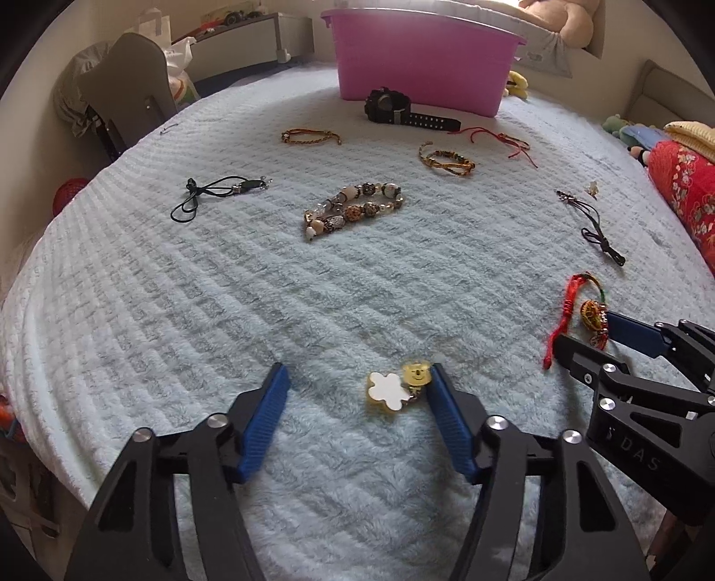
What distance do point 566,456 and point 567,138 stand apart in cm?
67.2

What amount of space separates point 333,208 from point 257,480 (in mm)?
173

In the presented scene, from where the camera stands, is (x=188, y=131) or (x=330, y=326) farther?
(x=188, y=131)

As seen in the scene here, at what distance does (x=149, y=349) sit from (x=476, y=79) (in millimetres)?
568

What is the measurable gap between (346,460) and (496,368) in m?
0.080

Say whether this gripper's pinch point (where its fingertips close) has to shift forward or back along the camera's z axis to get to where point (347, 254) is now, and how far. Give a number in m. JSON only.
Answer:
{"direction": "forward", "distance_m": 0.031}

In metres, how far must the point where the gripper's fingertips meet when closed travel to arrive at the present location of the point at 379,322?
0.026

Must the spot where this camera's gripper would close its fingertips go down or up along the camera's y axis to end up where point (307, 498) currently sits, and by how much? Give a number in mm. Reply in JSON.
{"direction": "down", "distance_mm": 43}

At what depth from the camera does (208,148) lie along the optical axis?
0.297 meters

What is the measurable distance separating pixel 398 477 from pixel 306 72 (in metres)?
1.115

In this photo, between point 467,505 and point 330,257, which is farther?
point 330,257

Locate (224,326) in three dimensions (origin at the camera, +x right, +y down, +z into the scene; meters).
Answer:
(-0.070, 0.014, 0.132)

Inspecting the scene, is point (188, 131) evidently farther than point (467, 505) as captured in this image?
Yes

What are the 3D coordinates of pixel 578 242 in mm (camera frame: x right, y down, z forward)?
(189, -48, 174)

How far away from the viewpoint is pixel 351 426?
4.08 inches

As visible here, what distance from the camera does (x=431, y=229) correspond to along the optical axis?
0.177m

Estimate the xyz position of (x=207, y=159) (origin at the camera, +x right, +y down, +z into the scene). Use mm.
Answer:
(-186, -173, 271)

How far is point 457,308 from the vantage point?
5.44 inches

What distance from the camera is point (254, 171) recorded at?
9.24 inches

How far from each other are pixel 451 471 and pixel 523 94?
3.548 ft

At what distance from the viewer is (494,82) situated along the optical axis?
327 mm

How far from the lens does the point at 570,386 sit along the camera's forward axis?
0.107 metres

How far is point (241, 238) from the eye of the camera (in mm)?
173

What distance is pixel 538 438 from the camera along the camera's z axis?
2.72 inches

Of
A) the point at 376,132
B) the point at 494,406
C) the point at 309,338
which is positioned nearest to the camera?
the point at 494,406

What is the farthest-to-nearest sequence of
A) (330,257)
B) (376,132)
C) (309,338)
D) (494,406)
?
1. (376,132)
2. (330,257)
3. (309,338)
4. (494,406)

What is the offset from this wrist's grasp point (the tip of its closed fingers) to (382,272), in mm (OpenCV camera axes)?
(14, -50, 22)
